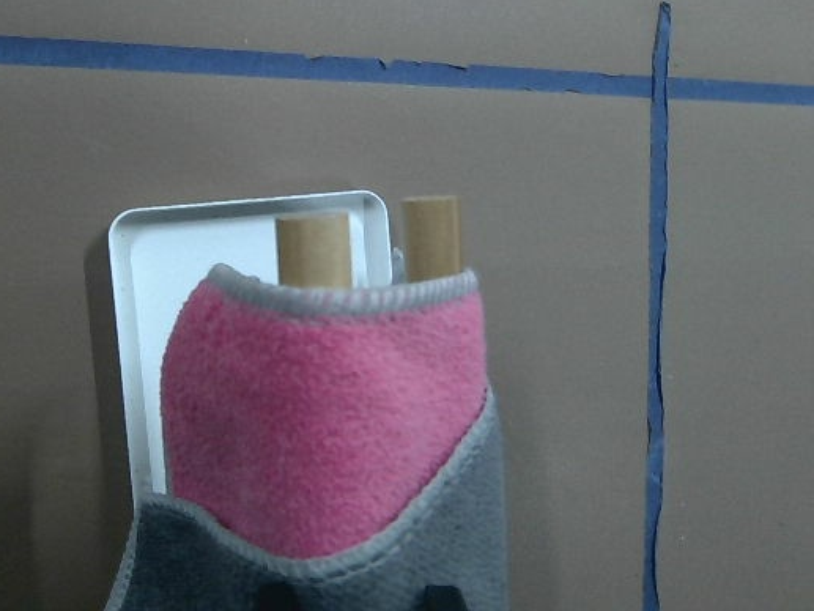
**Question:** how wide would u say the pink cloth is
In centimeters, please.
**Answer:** 5.1

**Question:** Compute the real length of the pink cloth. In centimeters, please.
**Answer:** 7.1

